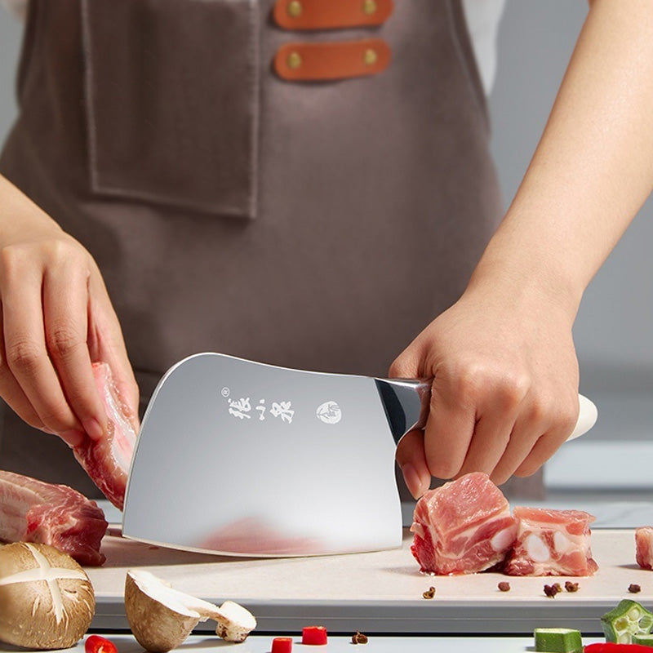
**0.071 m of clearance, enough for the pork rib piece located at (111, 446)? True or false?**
True.

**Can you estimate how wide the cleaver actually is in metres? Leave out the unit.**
0.12

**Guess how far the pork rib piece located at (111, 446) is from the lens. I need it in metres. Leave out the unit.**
1.16

